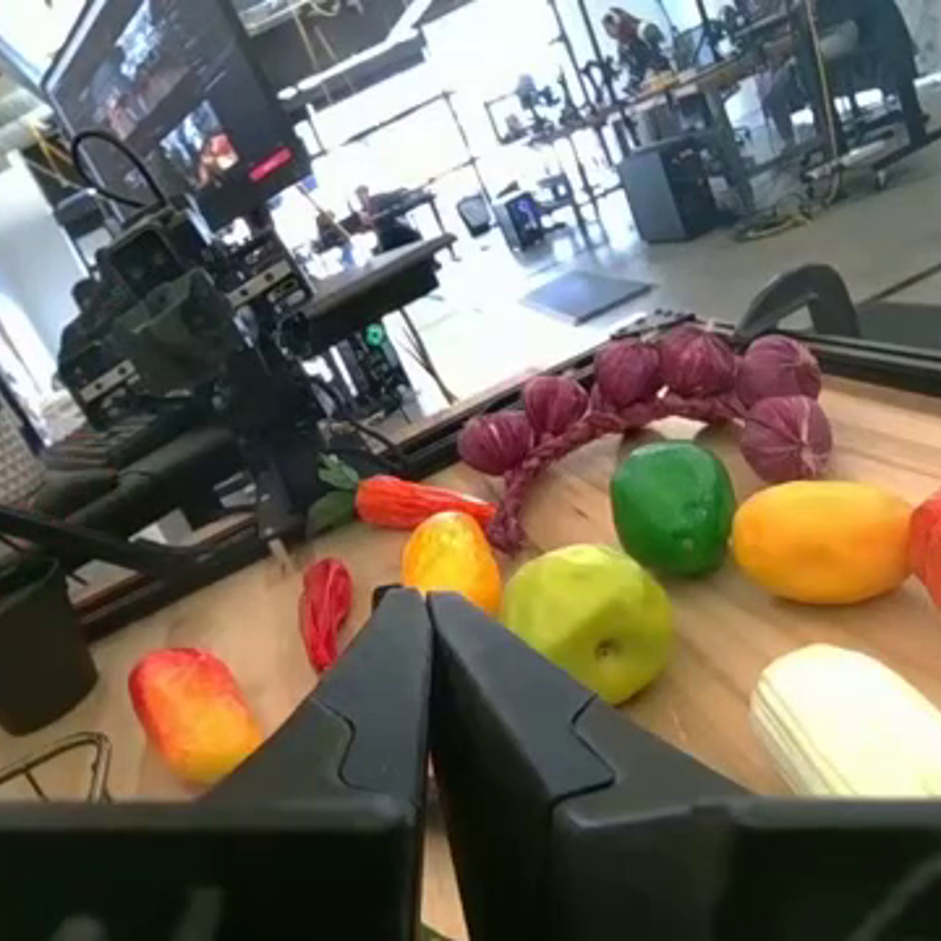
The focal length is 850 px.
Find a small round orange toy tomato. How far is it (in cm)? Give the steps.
Position in the image: (448, 563)
Endpoints: (409, 541), (498, 571)
Span in pixels = sqrt((498 - 409)^2 + (571 - 541)^2) = 94 px
True span: about 5.9 cm
Depth = focal length * true span / span in pixels = 850 * 5.9 / 94 = 53.4 cm
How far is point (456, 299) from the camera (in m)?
5.056
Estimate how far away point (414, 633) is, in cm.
9.0
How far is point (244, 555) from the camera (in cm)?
77.0
